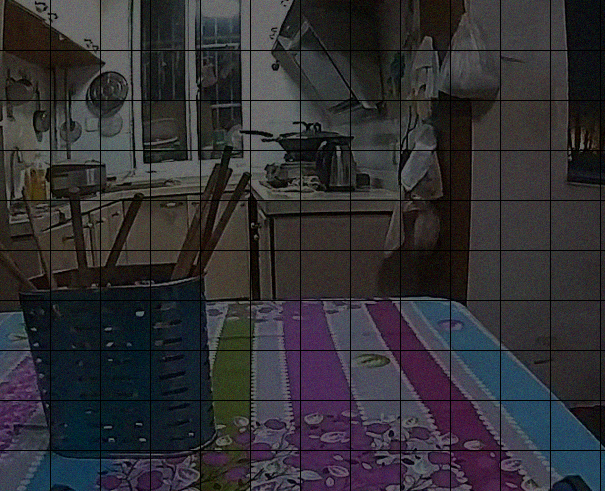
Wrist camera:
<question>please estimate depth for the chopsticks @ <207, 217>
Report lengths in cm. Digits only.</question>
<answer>40.4</answer>
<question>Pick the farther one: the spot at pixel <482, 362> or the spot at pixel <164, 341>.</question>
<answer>spot at pixel <482, 362></answer>
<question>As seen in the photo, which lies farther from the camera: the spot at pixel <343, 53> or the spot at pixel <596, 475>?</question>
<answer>spot at pixel <343, 53></answer>
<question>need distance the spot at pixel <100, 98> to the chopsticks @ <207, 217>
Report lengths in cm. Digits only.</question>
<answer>342.4</answer>
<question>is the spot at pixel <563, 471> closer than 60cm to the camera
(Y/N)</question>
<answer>Y</answer>
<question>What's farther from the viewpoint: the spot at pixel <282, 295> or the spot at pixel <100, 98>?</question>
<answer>spot at pixel <100, 98></answer>
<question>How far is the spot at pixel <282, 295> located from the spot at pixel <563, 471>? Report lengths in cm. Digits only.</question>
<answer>155.2</answer>
